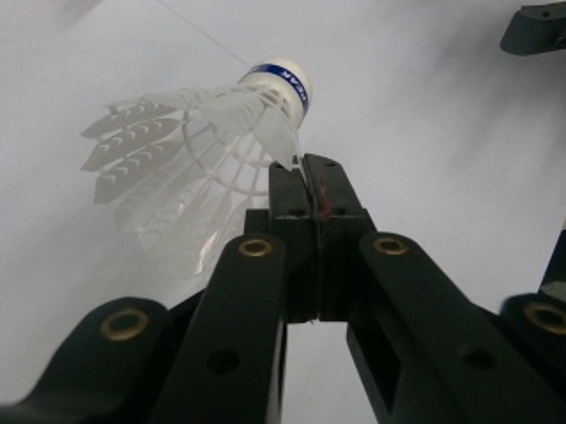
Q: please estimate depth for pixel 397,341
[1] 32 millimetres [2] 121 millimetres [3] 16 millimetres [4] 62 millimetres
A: 4
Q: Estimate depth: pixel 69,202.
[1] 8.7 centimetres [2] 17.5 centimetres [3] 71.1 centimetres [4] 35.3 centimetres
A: 2
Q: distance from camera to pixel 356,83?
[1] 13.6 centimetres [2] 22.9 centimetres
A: 2
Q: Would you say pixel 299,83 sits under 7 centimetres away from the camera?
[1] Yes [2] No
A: 2
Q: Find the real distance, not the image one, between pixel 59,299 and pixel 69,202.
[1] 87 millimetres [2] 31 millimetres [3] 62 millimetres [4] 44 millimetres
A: 4
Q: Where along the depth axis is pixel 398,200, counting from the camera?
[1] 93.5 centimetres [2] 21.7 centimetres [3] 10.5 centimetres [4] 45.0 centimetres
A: 2
